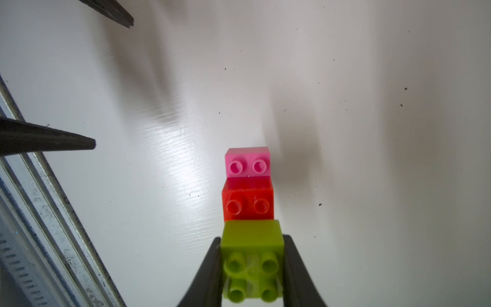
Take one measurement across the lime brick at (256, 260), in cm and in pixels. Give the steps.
Physical size: about 2.8 cm
Edge pixels: (222, 261), (283, 260)
Size in the image = sqrt((283 - 222)^2 + (261 - 260)^2) = 61 px
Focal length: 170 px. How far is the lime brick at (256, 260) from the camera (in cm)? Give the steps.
Depth = focal length * physical size / size in the image = 170 * 2.8 / 61 = 7.8 cm
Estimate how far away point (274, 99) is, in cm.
19.9
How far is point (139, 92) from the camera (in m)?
0.196
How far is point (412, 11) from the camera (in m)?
0.181
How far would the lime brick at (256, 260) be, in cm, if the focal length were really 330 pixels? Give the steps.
Depth = focal length * physical size / size in the image = 330 * 2.8 / 61 = 15.1 cm
